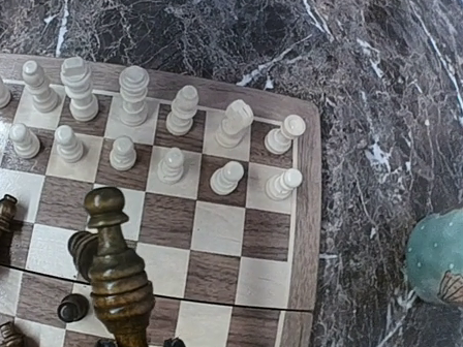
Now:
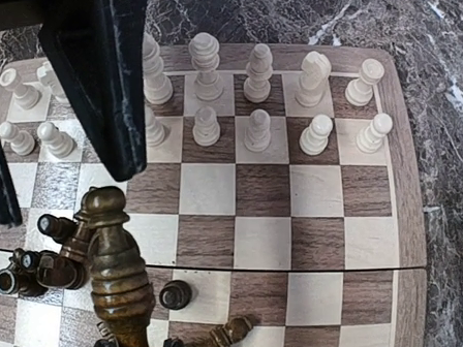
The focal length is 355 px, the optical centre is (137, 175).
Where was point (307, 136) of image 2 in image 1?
[218, 178]
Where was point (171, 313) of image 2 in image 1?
[67, 324]
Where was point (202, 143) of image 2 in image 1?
[116, 167]
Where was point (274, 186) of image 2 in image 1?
[178, 219]
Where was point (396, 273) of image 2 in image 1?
[283, 313]
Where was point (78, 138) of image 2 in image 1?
[0, 142]
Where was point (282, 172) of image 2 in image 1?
[189, 207]
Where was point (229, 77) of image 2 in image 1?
[155, 106]
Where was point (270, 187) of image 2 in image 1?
[174, 219]
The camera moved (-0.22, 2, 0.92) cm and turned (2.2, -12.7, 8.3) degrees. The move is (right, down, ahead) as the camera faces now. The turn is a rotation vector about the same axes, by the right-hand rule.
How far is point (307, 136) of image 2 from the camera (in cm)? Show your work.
Same point in image 1: (218, 178)
Lens distortion: too large to triangulate
Depth by eye ≈ 17.7 cm
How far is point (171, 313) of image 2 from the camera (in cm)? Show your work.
Same point in image 1: (67, 324)
Lens distortion: too large to triangulate
Depth by eye ≈ 17.6 cm
